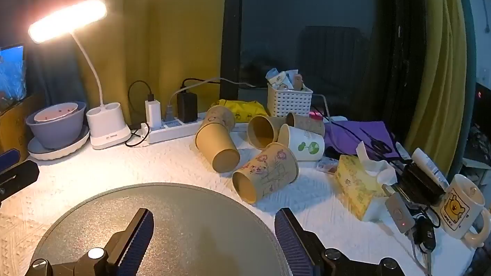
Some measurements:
Judging by the image, how wide do you think the cartoon-printed cup located at (x=273, y=169) is? Use centimeters. No need to be exact. -> 6cm
For this photo, is the tissue box located at (x=365, y=195) or the desk lamp closer to the camera? -> the tissue box
If you measured straight from the white basket located at (x=281, y=103) to the tissue box located at (x=365, y=195) with a ruler, what would you get? Use centimeters. No need to be exact. -> 30cm
So how long's the cartoon-printed cup located at (x=273, y=169)? Use centimeters. No need to be exact. -> 10cm
